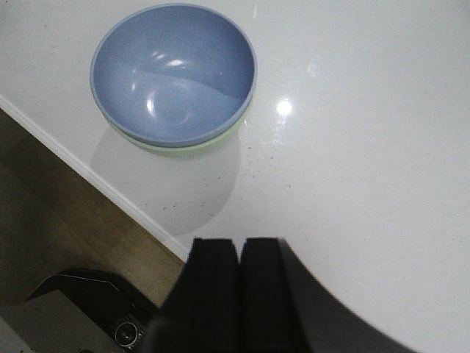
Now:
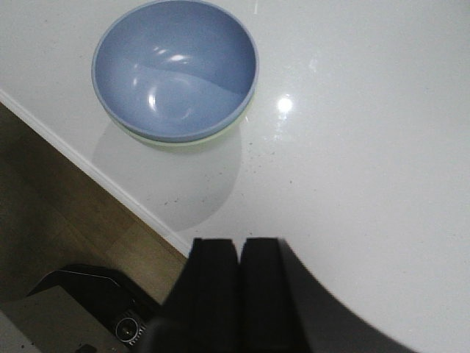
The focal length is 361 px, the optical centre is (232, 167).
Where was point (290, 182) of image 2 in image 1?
[289, 186]
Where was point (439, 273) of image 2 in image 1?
[439, 277]
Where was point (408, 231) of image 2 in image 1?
[408, 235]
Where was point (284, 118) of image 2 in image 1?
[283, 122]
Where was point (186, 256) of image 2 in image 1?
[184, 260]
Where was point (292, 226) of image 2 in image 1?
[291, 230]
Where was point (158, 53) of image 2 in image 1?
[157, 58]
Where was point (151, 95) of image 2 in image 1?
[150, 100]
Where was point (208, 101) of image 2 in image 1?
[207, 105]
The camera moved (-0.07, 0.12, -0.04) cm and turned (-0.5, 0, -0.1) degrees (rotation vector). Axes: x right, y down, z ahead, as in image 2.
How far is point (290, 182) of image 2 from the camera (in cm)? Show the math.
Same point in image 1: (289, 186)
Lens distortion: small
Corrected for the turn = (289, 186) rotated by (0.5, 0, 0.1) degrees = (289, 183)
Parallax in x = 289 - 290 = -1 px, too small to triangulate
Depth by eye: about 33.4 cm
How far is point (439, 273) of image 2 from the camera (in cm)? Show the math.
Same point in image 1: (439, 277)
Lens distortion: small
Corrected for the turn = (439, 277) rotated by (0.5, 0, 0.1) degrees = (438, 274)
Parallax in x = 438 - 439 = -1 px, too small to triangulate
Depth by eye: about 30.6 cm
